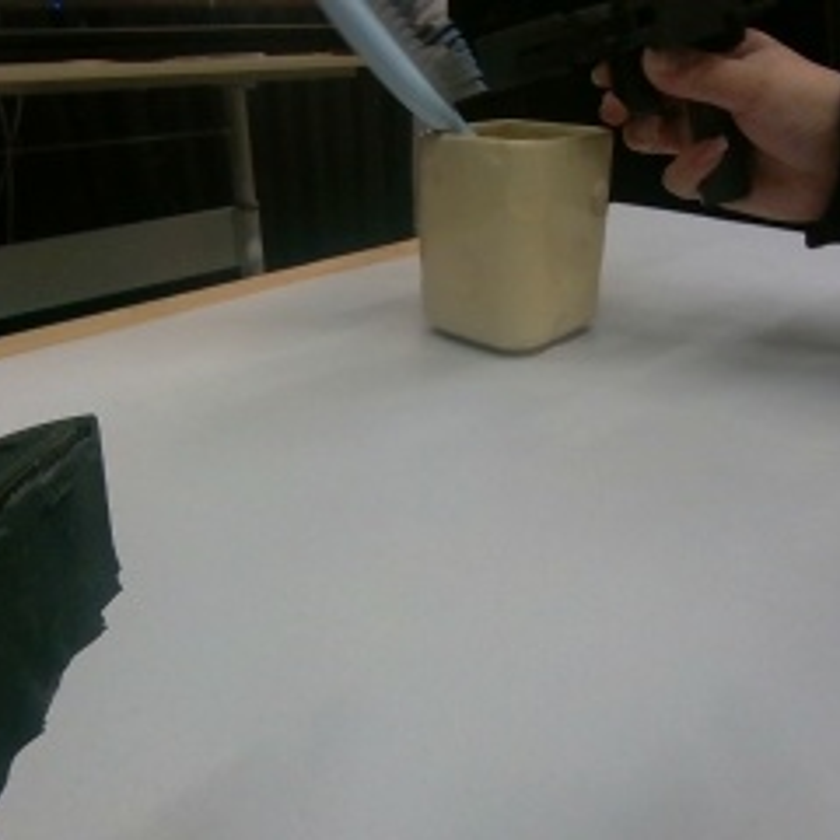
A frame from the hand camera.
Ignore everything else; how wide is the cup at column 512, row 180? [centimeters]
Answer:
9.8 cm
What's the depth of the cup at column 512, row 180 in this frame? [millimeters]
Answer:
369 mm
